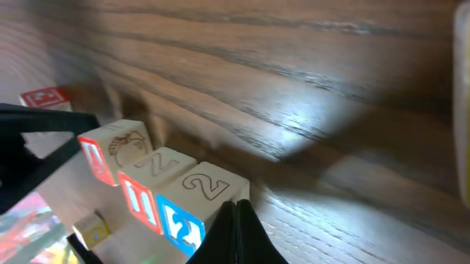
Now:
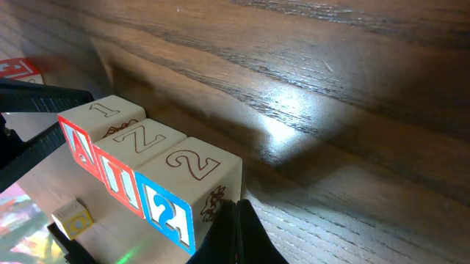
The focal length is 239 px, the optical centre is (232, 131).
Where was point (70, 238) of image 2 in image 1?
[88, 249]
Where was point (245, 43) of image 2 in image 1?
[234, 89]
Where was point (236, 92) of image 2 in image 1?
[228, 125]
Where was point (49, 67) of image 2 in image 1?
[77, 96]
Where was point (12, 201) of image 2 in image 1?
[35, 212]
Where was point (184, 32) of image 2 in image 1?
[187, 77]
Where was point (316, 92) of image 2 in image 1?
[288, 130]
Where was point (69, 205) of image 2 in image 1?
[88, 217]
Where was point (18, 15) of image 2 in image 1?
[54, 53]
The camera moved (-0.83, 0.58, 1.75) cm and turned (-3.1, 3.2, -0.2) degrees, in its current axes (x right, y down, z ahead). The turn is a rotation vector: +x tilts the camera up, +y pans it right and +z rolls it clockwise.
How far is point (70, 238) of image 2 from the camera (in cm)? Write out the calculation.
In image 1: (88, 249)
Lens distortion: small
Without the rotation = (88, 249) rotated by (3.1, -3.2, 0.2) degrees = (73, 237)
Parallax in x = 73 - 70 = 3 px, too small to triangulate
Depth by eye ≈ 28.6 cm
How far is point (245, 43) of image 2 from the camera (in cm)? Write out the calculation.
In image 1: (234, 89)
Lens distortion: small
Without the rotation = (234, 89) rotated by (3.1, -3.2, 0.2) degrees = (221, 75)
Parallax in y = 75 - 43 = 32 px
Pixels from centre = 75 - 131 = -56 px
Depth = (focal length * move down - pixels from centre * move ahead) / parallax = (239 * 0.58 - (-56) * 1.75) / 32 = (138.62 - (-98)) / 32 = 236.62 / 32 = 7.4 cm
